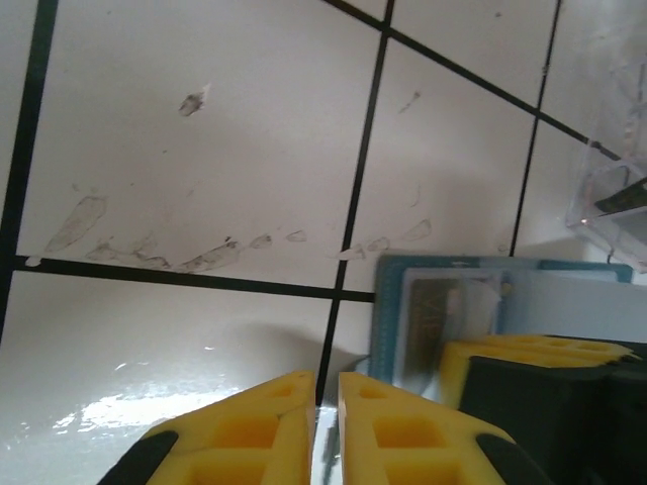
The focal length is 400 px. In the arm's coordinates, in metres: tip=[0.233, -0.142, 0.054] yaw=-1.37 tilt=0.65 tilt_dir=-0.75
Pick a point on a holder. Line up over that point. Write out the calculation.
Holder: pixel (389, 314)
Where the gripper would land: (251, 335)
Offset right in the picture ≈ 0.057 m
Offset up in the picture ≈ 0.000 m
Picture right, in the arm's axes = (cos(yaw), sin(yaw)) = (cos(-1.37), sin(-1.37)) = (0.199, -0.980)
Picture up, in the arm's axes = (-sin(yaw), cos(yaw)) = (0.980, 0.199)
Move = offset right · picture right + offset up · picture up = 0.057 · (0.199, -0.980) + 0.000 · (0.980, 0.199) = (0.011, -0.056) m
Goal = tip + move = (0.233, -0.142) + (0.011, -0.056) = (0.244, -0.198) m
Length of the move = √(0.011² + (-0.056)²) = 0.057 m
Lined up before moving (within 0.02 m)? 0.057 ≥ 0.02, so no
